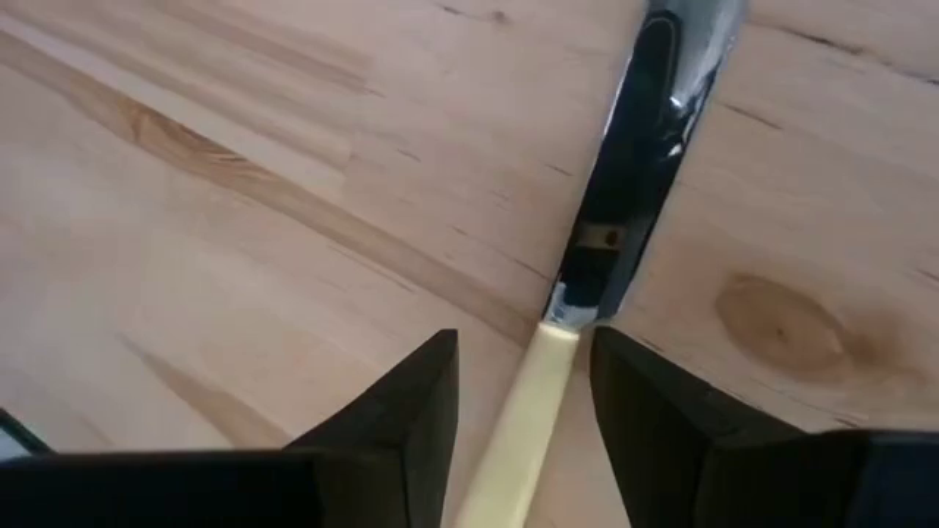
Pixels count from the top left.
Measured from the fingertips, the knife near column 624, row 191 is 4.2 centimeters away.
